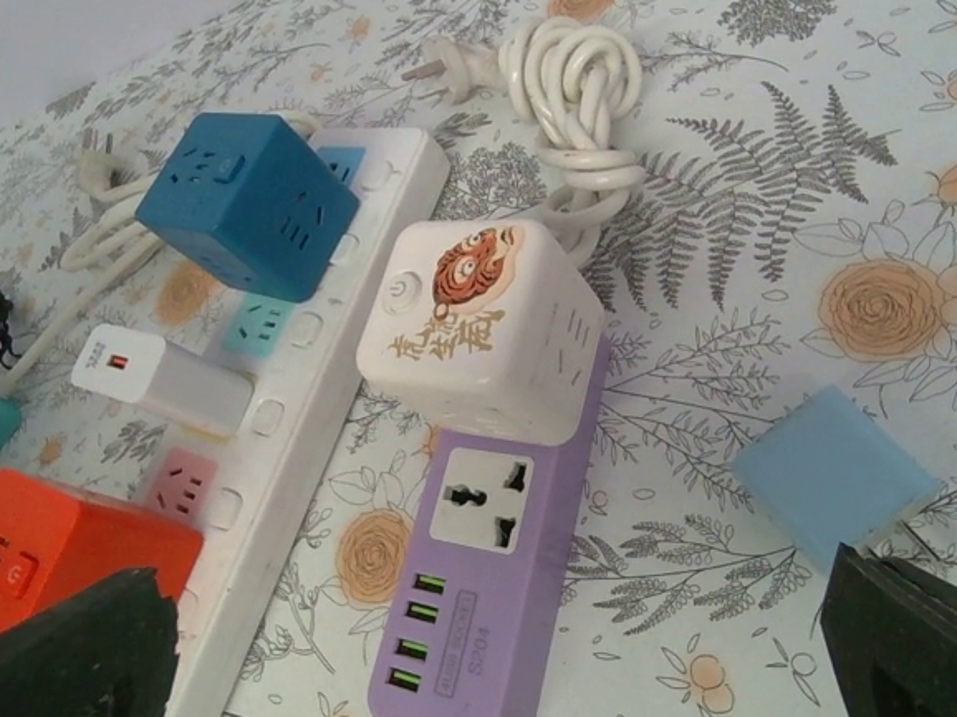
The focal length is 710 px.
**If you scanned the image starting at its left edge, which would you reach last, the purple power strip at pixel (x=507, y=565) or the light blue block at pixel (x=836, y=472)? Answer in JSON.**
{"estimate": "the light blue block"}

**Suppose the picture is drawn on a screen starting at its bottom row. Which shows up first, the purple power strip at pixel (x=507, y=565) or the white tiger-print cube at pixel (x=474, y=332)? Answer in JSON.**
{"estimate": "the purple power strip"}

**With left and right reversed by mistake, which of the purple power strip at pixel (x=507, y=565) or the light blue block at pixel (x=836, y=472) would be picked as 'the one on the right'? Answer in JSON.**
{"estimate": "the purple power strip"}

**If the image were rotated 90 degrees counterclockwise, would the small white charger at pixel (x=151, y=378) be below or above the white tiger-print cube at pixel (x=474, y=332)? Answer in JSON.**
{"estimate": "below"}

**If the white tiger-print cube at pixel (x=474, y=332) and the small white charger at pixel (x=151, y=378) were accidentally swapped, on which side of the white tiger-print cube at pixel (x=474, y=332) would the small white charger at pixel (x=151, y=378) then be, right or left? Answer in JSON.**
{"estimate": "right"}

